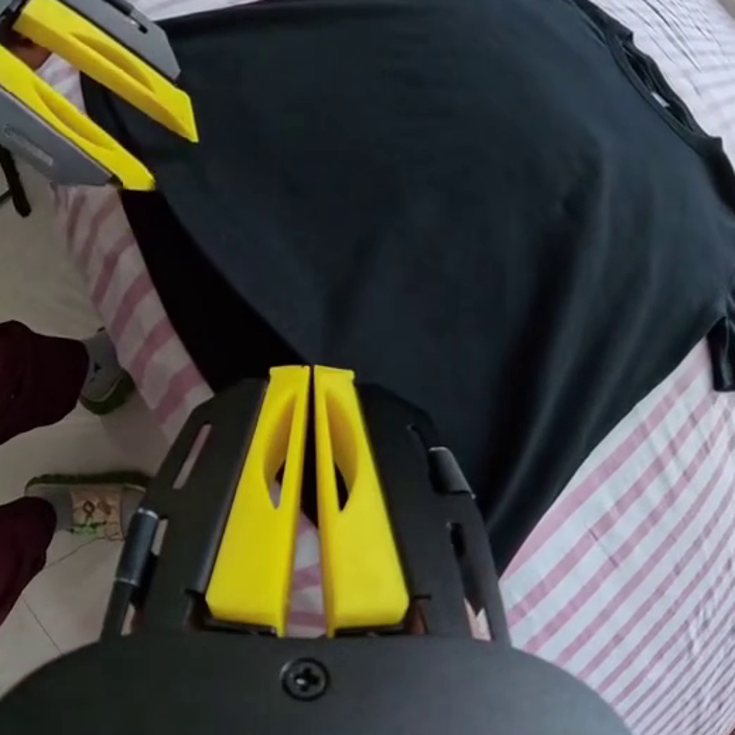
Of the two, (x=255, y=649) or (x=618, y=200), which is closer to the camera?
(x=255, y=649)

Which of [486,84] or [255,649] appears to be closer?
[255,649]

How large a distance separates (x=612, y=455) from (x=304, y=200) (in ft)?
1.014

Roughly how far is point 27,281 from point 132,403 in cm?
44.3

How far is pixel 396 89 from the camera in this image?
0.283m

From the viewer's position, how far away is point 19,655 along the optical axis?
605 millimetres

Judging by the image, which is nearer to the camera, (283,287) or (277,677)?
(277,677)

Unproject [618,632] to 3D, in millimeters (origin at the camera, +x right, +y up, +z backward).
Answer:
(231, -228, -268)

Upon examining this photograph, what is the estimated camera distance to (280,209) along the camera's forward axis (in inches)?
9.61

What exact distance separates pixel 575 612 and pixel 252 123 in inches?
17.59

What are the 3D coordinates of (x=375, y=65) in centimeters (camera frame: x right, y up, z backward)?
(1.5, 25.6, -28.4)

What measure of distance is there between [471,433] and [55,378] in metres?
0.608

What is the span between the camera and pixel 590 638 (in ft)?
0.851

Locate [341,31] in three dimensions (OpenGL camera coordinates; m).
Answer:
(-0.012, 0.304, -0.285)

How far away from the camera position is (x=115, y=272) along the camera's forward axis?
0.769 feet

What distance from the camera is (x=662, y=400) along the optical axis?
313 mm

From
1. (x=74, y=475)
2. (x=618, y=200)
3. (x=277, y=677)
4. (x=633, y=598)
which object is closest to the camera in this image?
(x=277, y=677)

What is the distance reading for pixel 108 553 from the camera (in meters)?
0.721

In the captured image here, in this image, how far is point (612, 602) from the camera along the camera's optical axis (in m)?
0.271

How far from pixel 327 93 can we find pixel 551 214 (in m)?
0.203

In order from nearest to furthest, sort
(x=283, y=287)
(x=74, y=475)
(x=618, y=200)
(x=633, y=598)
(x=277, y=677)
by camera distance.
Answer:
1. (x=277, y=677)
2. (x=283, y=287)
3. (x=633, y=598)
4. (x=618, y=200)
5. (x=74, y=475)

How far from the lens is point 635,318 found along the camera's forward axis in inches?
11.91

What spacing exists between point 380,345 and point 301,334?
1.95 inches
